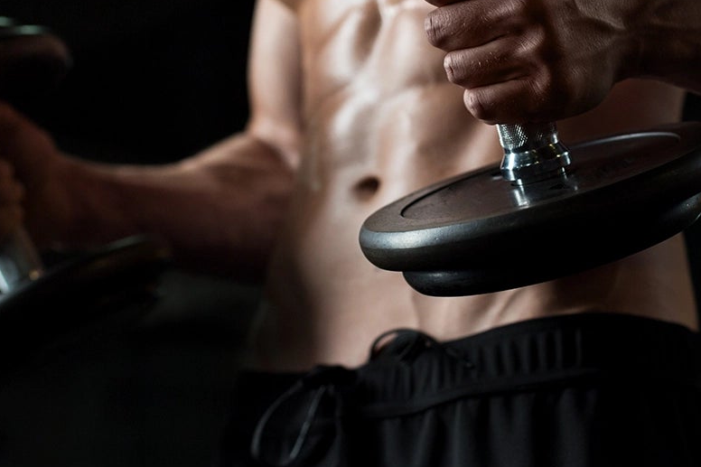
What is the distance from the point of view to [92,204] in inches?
45.9

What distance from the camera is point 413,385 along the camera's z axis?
3.02 feet

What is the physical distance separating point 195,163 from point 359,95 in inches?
10.6

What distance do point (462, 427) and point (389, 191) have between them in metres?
0.19

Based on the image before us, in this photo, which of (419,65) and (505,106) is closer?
(505,106)

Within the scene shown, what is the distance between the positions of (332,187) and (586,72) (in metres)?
0.40

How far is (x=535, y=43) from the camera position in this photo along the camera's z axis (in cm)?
65

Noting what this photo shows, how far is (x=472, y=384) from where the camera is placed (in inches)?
34.8

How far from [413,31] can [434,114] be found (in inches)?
2.9

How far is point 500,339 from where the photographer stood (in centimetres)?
88

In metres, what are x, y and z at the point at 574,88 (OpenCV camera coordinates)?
(0.12, -0.08, 0.66)

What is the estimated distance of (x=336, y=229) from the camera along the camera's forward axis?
102cm

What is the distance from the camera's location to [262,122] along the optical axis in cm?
129

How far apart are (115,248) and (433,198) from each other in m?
0.32

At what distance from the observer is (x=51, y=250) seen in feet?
3.87

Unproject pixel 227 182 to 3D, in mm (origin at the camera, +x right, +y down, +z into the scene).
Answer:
(-115, -48, 1215)

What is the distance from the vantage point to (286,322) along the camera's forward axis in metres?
1.07

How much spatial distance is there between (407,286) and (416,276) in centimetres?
23

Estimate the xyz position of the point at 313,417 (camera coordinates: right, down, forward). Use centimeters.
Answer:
(-3, 14, 97)
